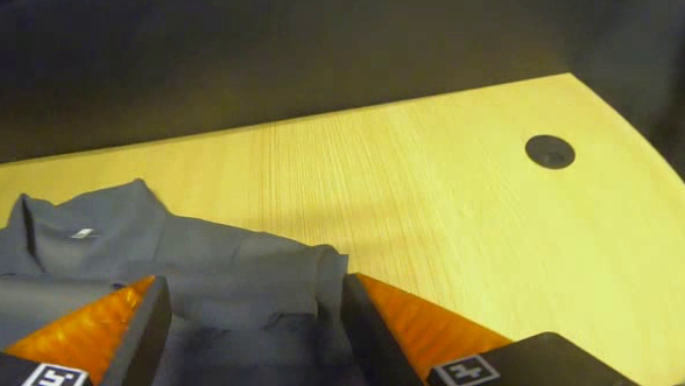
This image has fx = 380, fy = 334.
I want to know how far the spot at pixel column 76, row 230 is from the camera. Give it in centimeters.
28 cm
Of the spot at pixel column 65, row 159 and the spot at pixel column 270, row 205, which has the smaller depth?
The spot at pixel column 270, row 205
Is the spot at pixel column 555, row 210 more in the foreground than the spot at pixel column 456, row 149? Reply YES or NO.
YES
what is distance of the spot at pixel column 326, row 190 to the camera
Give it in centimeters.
32 cm
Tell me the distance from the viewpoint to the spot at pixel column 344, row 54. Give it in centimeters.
32 cm
